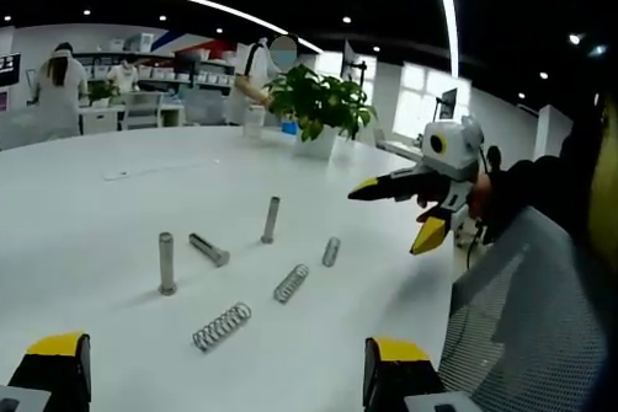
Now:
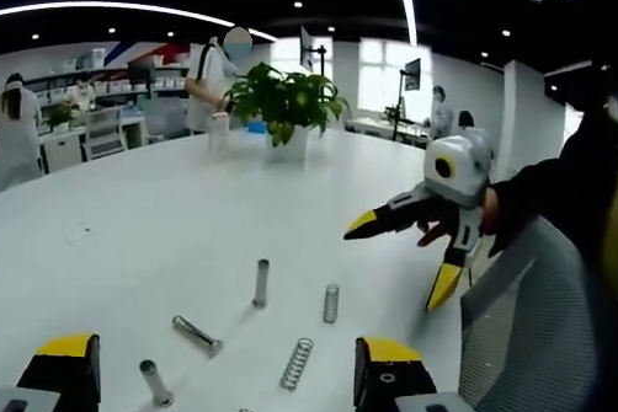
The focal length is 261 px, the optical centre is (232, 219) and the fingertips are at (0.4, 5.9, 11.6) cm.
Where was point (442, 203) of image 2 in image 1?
[437, 177]
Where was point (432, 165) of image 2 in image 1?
[428, 142]
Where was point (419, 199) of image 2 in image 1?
[417, 173]
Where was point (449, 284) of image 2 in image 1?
[433, 232]
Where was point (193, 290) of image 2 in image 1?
[211, 223]
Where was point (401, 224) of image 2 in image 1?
[401, 194]
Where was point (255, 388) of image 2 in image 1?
[251, 293]
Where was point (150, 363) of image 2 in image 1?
[168, 235]
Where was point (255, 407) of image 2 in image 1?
[248, 309]
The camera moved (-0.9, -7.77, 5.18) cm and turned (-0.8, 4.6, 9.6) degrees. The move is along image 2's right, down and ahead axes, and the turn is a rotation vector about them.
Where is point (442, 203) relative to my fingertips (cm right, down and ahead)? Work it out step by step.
In image 1: (437, 177)
Lens distortion: too large to triangulate
Depth ≈ 22.0 cm
Right of the camera ≈ 23.4 cm
Down from the camera ≈ -1.8 cm
Offset = (right, down, depth) - fingertips = (23.4, -1.8, 22.0) - (0.4, 5.9, 11.6) = (23.0, -7.7, 10.4) cm
Between the fingers? no
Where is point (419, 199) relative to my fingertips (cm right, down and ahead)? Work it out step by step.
In image 1: (417, 173)
Lens distortion: too large to triangulate
Depth ≈ 24.0 cm
Right of the camera ≈ 21.2 cm
Down from the camera ≈ -2.3 cm
Offset = (right, down, depth) - fingertips = (21.2, -2.3, 24.0) - (0.4, 5.9, 11.6) = (20.8, -8.2, 12.4) cm
Between the fingers? no
